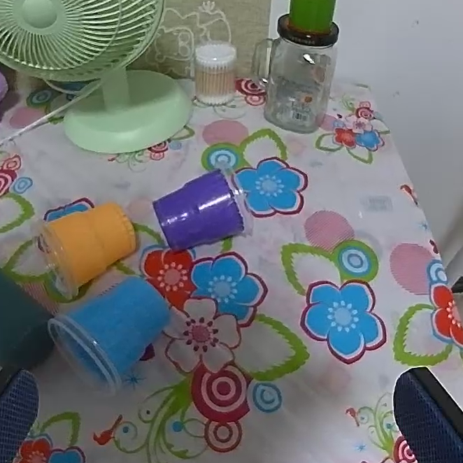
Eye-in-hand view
Q: If this photo were flipped horizontally, left to right, would the purple cup at [201, 212] be on the right or left side of the orange cup at [89, 247]?
A: left
Q: If the robot visits the dark teal cup at [2, 315] first and then the blue cup at [114, 329], which way does it travel between them, right or left?
A: right
Q: The arm must reach the dark teal cup at [2, 315], starting from the blue cup at [114, 329]; which direction across the image is that, left or right?
A: left
Q: Slicing the image top to bottom at a point between the purple cup at [201, 212] and the orange cup at [89, 247], would the orange cup at [89, 247] be in the left or right half?
A: left
